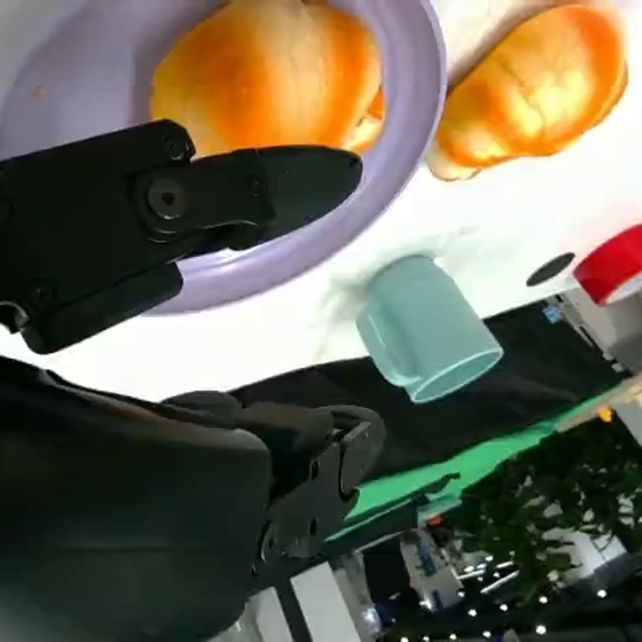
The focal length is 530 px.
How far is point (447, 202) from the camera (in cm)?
36.6
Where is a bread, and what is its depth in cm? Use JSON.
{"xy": [262, 74], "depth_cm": 16.8}
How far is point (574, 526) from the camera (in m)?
3.849
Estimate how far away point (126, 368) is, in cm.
38.9
